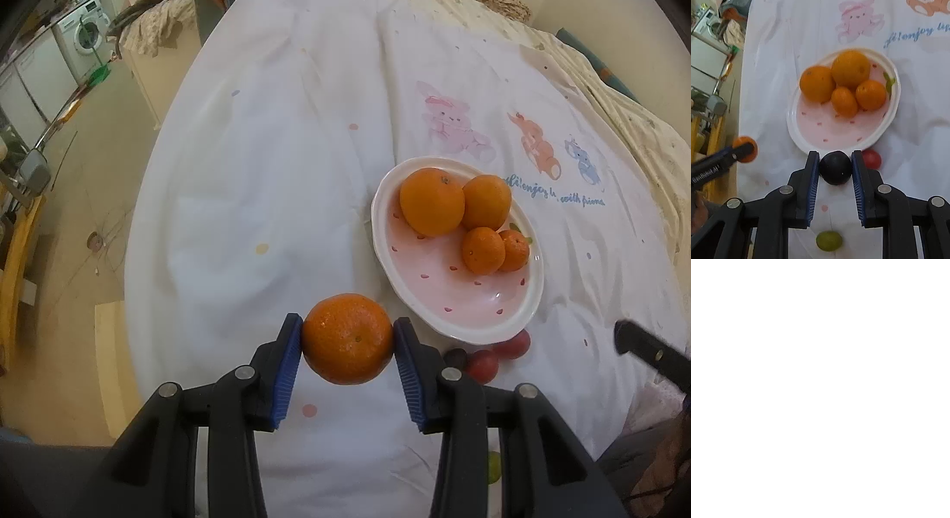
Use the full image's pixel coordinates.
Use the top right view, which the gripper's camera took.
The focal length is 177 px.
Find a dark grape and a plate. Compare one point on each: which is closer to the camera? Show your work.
Dark grape: at (835, 168), depth ≈ 11.1 cm
Plate: at (811, 138), depth ≈ 28.1 cm
Comparison: 11.1 < 28.1
Closer: dark grape
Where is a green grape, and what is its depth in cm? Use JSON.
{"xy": [828, 241], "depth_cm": 17.7}
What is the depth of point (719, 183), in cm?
124.0
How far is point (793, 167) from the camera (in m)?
0.28
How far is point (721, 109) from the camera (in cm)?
164.4
